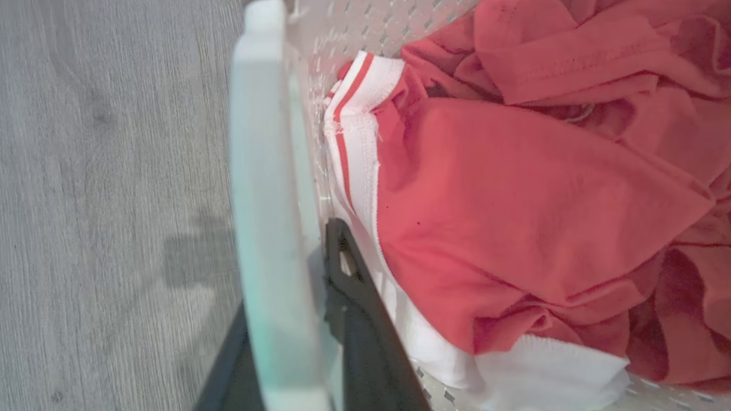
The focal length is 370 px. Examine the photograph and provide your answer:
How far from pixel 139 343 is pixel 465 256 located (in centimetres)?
29.7

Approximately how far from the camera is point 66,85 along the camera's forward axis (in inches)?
11.95

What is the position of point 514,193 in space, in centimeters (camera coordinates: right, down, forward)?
(6.3, -0.5, 16.3)

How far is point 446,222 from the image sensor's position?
0.16 m

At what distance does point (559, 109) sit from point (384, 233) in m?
0.10

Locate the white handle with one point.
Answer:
(265,186)

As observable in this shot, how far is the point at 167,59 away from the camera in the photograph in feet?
1.05

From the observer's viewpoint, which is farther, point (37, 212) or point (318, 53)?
point (37, 212)

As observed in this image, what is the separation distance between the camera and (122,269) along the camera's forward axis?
30.6cm

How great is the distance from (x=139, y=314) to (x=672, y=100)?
38.9 cm

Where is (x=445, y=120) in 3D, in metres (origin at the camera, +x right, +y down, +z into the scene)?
(0.034, -0.037, 0.159)

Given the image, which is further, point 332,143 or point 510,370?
point 510,370

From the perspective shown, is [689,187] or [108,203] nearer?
[689,187]

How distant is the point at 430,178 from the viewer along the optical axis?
157 millimetres

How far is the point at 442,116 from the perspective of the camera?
15.9cm

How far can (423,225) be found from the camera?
0.16 metres

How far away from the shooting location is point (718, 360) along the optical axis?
175 millimetres

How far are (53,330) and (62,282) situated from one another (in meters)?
0.04
